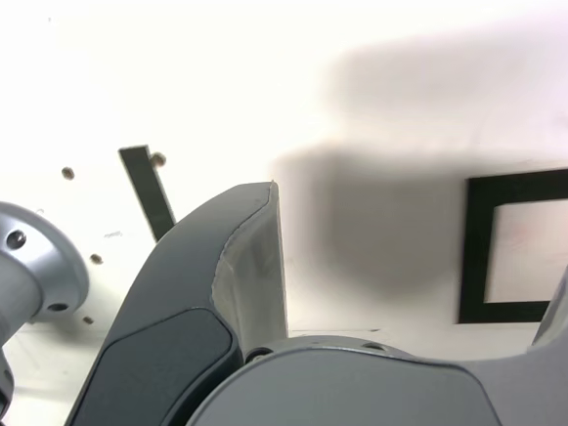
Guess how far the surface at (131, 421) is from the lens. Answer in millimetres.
Approximately 56 mm.
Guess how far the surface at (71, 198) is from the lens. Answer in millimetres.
Approximately 244 mm.
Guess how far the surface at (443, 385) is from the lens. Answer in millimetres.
Approximately 54 mm.
